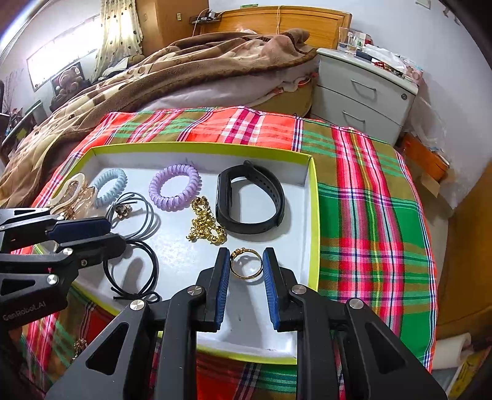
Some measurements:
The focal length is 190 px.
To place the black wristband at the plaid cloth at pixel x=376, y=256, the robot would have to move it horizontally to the right in the image.
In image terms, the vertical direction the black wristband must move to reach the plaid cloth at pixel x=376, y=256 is down.
